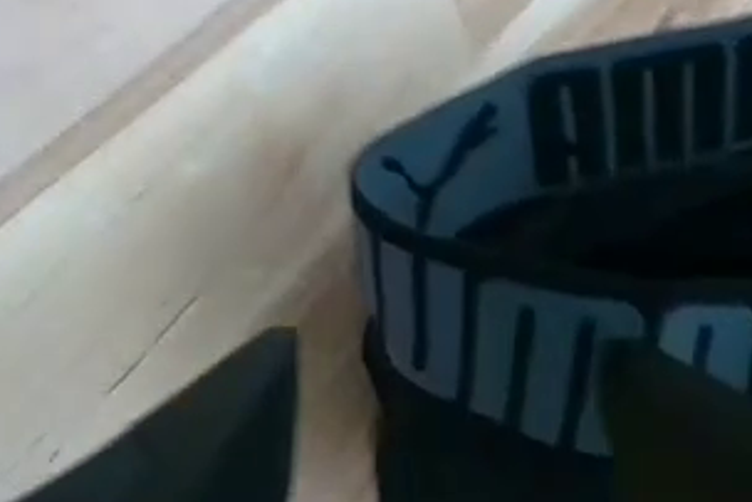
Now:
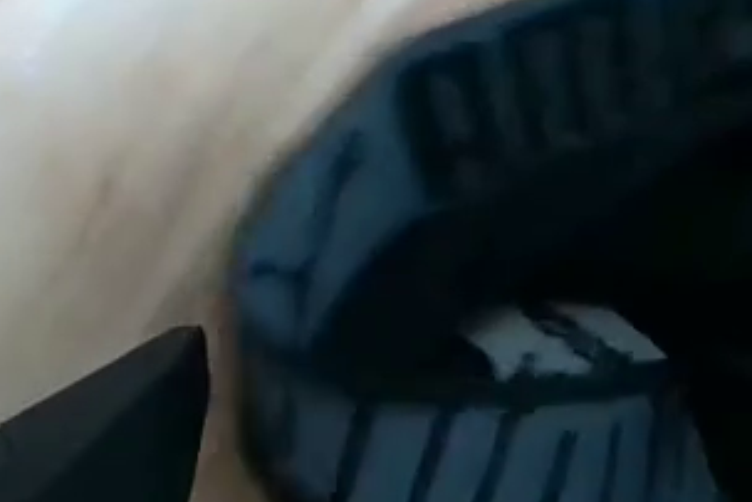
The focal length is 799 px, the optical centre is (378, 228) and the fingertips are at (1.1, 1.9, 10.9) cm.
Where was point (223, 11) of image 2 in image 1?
[383, 55]
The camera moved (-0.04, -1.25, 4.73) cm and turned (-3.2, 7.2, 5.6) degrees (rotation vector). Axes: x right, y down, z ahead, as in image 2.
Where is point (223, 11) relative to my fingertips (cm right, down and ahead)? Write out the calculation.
Same point in image 1: (383, 55)
Lens distortion: small
Corrected for the turn = (383, 55) rotated by (3.2, -7.2, -5.6) degrees = (262, 11)
Disparity in x = 262 - 223 = 39 px
Pixels from centre = 262 - 378 = -116 px
Depth = (focal length · move right - pixels from centre · move ahead) / disparity = (799 · (-0.04) - (-116) · 4.73) / 39 = (-31.96 - (-548.68)) / 39 = 516.72 / 39 = 13.2 cm
Right of the camera = (x - centre x) · depth / focal length = (223 - 378) · 13.2 / 799 = -2.6 cm
Down from the camera = (y - centre y) · depth / focal length = (11 - 228) · 13.2 / 799 = -3.6 cm
Offset = (right, down, depth) - fingertips = (-2.6, -3.6, 13.2) - (1.1, 1.9, 10.9) = (-3.7, -5.5, 2.3) cm
If I closed now, would that point be between the fingertips? no
